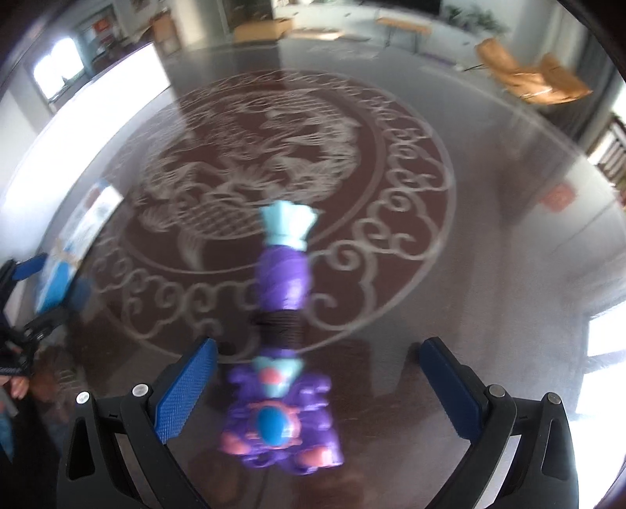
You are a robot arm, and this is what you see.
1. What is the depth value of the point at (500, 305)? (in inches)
4.7 inches
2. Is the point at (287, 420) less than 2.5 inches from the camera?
no
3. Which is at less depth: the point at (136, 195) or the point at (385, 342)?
the point at (385, 342)
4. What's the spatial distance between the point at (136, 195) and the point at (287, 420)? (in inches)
8.4 inches
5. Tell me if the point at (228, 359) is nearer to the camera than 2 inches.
no
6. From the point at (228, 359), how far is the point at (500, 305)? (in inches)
6.5 inches
